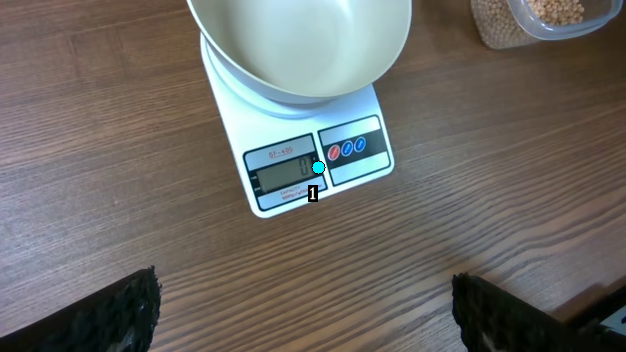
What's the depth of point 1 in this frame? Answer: 29.9 centimeters
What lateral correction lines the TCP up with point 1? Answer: 0.4 centimeters to the right
